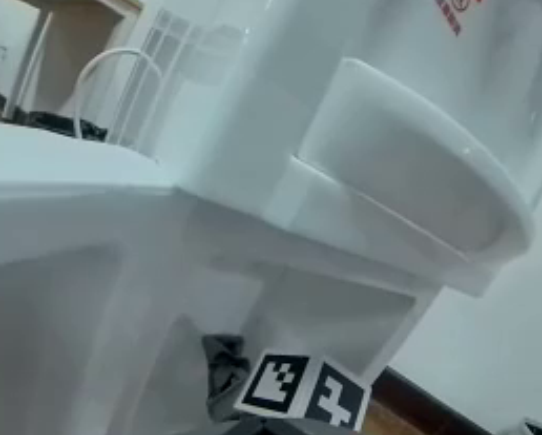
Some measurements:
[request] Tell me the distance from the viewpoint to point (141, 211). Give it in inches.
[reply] 3.5 inches
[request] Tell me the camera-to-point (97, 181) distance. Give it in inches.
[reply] 2.8 inches
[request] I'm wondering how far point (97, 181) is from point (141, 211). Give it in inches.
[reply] 0.7 inches
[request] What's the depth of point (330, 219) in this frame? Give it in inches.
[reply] 4.5 inches
